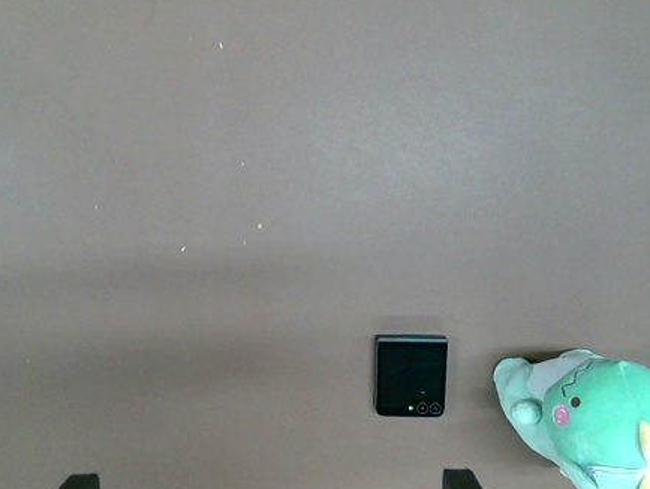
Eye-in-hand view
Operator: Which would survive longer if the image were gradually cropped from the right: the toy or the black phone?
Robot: The black phone
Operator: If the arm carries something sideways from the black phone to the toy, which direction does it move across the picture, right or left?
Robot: Right
